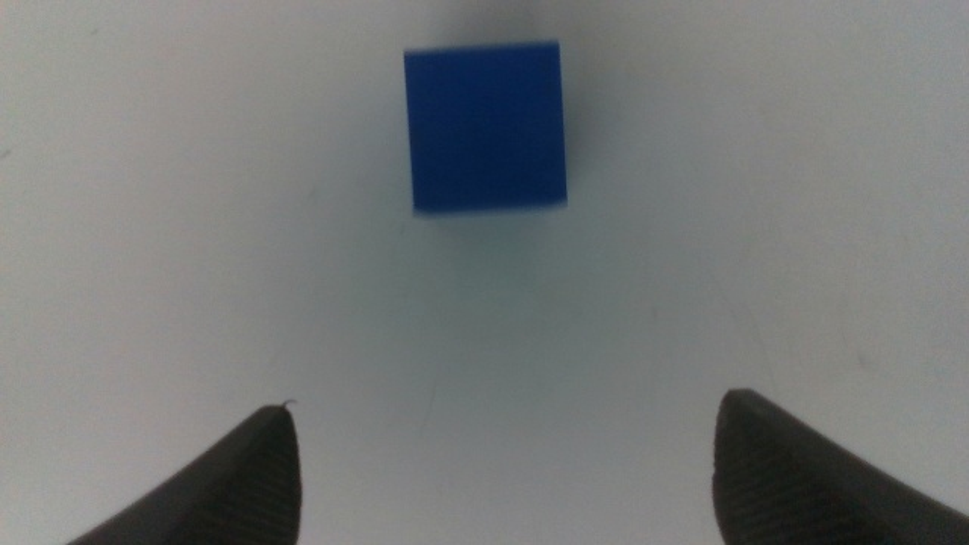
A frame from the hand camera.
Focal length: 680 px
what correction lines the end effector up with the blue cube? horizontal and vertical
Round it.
Translate 0 cm to the left and 3 cm up.
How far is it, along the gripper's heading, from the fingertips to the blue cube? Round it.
12 cm in the pointing direction.
